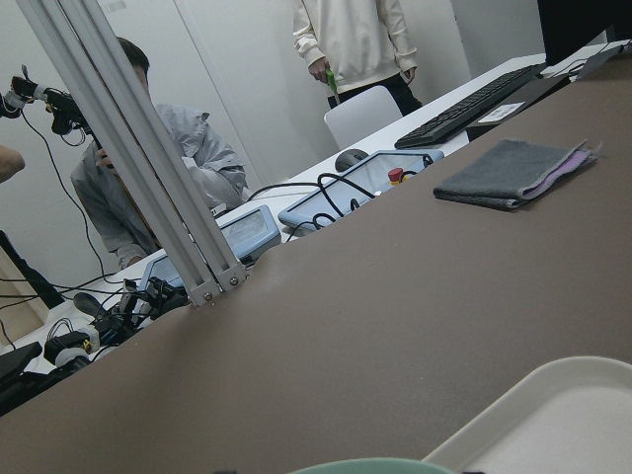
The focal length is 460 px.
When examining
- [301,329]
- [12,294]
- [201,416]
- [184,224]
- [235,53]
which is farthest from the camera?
[235,53]

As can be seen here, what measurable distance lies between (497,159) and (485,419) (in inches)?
14.21

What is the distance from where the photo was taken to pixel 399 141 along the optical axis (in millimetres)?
1114

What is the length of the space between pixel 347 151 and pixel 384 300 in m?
0.82

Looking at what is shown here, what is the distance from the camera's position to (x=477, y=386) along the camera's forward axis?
27.3 centimetres

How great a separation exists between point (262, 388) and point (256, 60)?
7.644 feet

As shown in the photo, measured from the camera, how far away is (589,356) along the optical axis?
245mm

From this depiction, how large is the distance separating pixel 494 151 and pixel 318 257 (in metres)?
0.25

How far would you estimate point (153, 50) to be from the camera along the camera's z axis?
87.51 inches

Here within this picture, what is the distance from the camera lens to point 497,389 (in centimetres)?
26.5

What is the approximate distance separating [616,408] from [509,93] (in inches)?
41.27

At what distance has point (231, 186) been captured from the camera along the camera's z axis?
53.88 inches

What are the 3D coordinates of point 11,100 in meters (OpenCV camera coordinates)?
(-0.639, -0.292, 0.957)

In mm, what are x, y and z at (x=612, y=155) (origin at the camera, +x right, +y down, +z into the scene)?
(293, -84, 453)

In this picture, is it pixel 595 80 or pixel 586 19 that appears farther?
pixel 586 19

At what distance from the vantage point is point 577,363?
246 mm

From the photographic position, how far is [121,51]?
1.433 ft

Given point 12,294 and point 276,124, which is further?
point 276,124

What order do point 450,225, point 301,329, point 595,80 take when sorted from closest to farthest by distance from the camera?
point 301,329
point 450,225
point 595,80

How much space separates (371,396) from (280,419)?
6.5 centimetres

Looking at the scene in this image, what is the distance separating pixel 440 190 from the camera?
52.0 centimetres

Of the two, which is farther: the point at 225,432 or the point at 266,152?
the point at 266,152

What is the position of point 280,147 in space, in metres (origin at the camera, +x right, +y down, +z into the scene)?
(-0.199, -0.516, 2.569)
